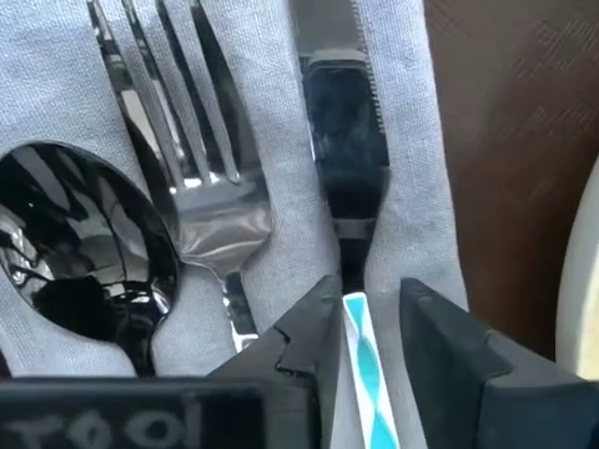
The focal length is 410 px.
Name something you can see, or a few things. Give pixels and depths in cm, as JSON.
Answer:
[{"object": "napkin", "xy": [429, 149], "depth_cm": 10.0}, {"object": "knife", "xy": [338, 120], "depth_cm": 9.6}]

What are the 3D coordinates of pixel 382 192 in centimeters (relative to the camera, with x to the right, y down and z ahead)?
(2.1, -0.8, 10.1)

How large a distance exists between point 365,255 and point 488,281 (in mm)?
42

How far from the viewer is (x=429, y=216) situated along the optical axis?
10.4cm

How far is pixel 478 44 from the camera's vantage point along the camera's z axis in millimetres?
102

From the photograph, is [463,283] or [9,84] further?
[463,283]

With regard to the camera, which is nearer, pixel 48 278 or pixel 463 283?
pixel 48 278

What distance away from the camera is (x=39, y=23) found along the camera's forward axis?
0.087 meters

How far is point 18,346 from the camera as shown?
10.5 cm

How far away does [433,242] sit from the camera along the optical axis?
0.349ft

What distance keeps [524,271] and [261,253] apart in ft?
0.258

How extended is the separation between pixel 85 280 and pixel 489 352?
0.086 meters

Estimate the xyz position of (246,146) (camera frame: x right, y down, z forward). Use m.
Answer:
(-0.012, -0.019, 0.098)

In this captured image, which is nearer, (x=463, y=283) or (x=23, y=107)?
(x=23, y=107)

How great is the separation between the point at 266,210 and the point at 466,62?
0.065 metres

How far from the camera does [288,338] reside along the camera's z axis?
71 mm

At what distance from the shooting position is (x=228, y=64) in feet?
0.303

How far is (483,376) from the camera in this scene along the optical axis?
2.28 inches
